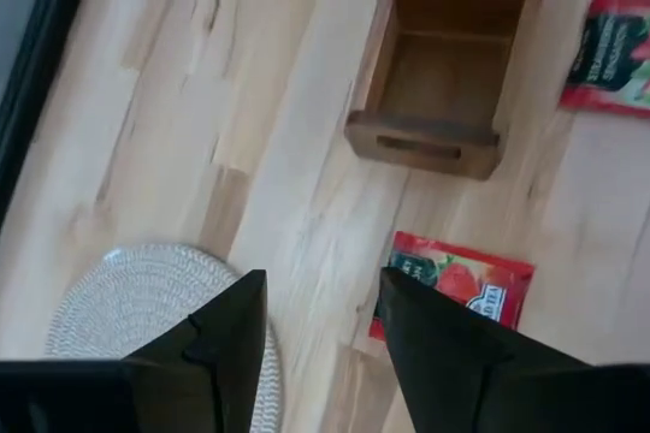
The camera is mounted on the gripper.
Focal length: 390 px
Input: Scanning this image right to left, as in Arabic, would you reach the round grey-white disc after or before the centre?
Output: after
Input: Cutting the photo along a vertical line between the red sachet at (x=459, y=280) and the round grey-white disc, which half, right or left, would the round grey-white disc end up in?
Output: left
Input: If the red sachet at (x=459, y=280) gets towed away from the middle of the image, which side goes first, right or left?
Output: right
